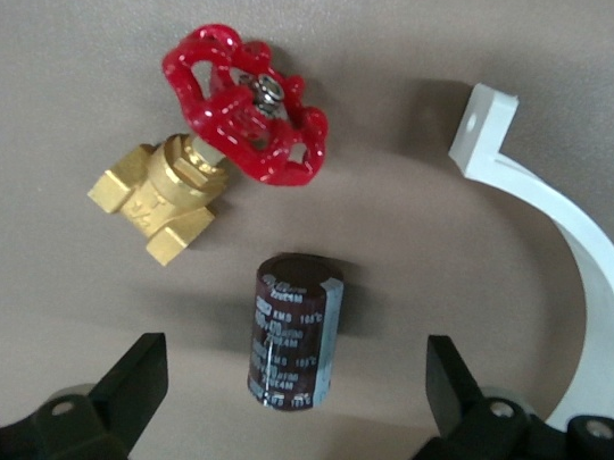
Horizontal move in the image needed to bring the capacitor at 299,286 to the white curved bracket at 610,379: right.
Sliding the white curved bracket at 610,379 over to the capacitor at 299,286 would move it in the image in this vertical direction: up.
